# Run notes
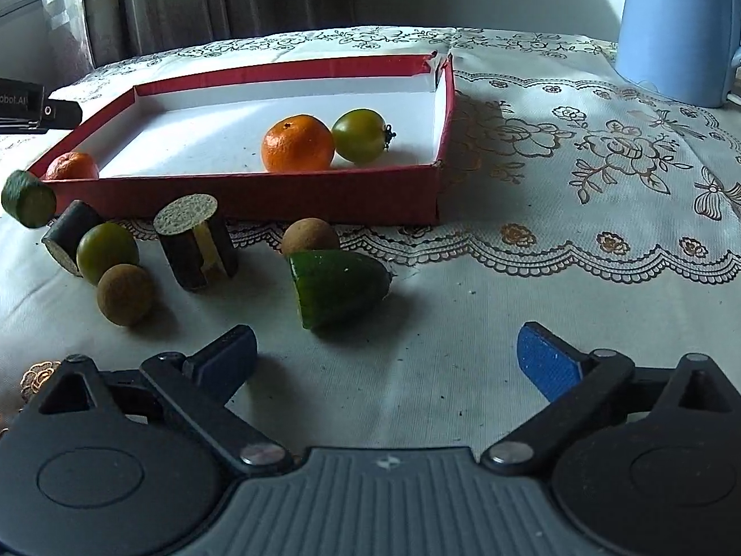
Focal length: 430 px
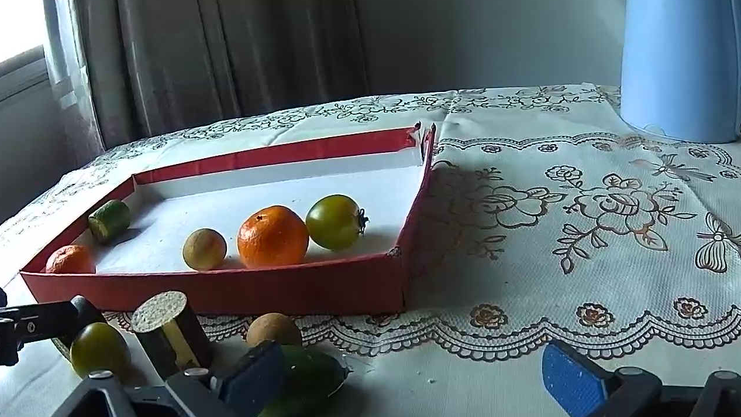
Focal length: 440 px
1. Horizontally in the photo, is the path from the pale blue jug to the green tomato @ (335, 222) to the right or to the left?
left
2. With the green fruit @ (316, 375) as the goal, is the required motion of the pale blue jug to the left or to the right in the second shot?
left
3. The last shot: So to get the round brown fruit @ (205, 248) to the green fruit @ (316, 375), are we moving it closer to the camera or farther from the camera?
closer
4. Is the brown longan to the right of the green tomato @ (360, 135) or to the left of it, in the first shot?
left
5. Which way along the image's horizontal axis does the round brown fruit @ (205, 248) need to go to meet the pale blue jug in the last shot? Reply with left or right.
right
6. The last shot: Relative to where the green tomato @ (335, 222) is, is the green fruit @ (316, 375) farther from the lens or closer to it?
closer
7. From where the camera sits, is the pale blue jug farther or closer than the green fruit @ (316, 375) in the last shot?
farther
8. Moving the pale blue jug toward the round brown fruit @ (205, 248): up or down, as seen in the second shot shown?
down
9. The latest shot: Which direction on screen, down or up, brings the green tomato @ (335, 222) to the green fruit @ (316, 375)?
down
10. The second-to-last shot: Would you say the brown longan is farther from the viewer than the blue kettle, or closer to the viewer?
closer
